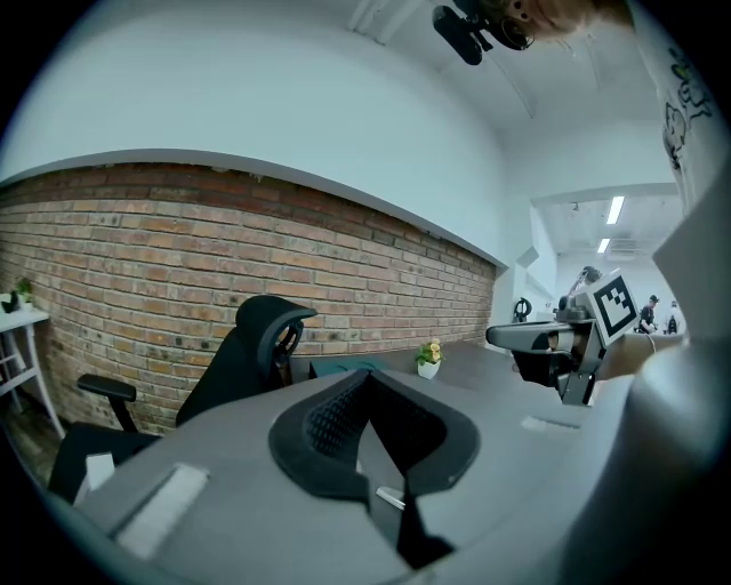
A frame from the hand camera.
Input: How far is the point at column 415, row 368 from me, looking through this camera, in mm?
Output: 681 mm.
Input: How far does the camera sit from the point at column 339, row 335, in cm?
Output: 72.6 cm.
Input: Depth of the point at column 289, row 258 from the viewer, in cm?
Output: 60.7 cm.
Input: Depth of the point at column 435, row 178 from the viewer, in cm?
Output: 77.3 cm.
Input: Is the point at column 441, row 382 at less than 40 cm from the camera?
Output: No.
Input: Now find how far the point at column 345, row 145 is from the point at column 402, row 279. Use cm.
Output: 65.1 cm.
